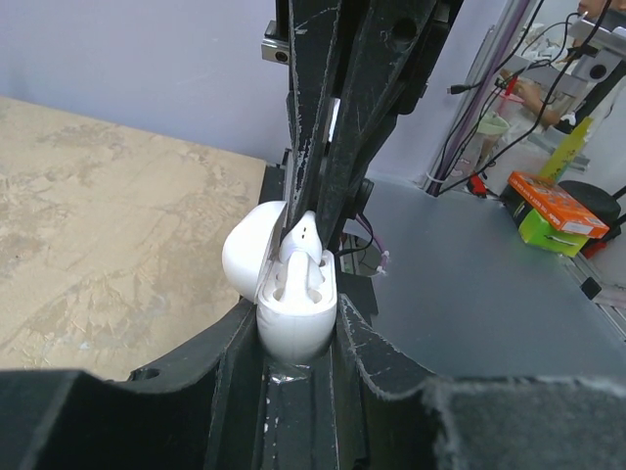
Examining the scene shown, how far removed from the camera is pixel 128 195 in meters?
0.51

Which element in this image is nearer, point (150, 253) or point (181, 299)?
point (181, 299)

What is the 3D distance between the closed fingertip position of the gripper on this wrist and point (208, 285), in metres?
0.30

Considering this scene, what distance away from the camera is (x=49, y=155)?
1.752 feet

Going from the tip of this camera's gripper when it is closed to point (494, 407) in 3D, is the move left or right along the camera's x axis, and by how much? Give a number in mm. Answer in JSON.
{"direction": "right", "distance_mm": 23}

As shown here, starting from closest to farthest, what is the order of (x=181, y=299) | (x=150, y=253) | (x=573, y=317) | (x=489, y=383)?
(x=489, y=383), (x=181, y=299), (x=150, y=253), (x=573, y=317)

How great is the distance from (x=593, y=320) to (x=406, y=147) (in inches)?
16.81

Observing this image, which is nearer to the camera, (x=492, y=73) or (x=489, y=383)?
(x=489, y=383)

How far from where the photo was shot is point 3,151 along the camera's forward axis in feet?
1.68

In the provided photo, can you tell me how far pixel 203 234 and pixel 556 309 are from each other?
1.709 ft

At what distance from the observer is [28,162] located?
0.51 metres

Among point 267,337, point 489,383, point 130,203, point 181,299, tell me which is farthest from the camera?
point 130,203

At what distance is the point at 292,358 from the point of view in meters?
0.11

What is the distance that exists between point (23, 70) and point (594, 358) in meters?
0.99

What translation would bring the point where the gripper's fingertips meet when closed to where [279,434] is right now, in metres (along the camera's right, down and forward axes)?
(-0.025, 0.137, 0.163)

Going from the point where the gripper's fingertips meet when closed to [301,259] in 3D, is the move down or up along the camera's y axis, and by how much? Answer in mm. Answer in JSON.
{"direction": "up", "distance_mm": 17}

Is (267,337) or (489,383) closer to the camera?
(489,383)

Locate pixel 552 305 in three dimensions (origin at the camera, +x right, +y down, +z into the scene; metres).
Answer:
(0.352, 0.102, 0.570)

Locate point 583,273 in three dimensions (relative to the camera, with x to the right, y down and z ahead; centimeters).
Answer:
(46.6, 6.3, 66.5)

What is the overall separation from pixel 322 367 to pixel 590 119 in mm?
775

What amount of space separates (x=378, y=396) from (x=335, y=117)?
11.4 cm

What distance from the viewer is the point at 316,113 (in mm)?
130

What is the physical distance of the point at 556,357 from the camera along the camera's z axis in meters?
0.48

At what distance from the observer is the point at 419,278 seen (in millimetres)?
531

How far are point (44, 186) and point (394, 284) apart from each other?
0.47 meters

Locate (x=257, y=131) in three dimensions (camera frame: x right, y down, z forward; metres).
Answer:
(-0.116, -0.201, 0.721)

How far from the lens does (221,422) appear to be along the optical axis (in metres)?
0.07
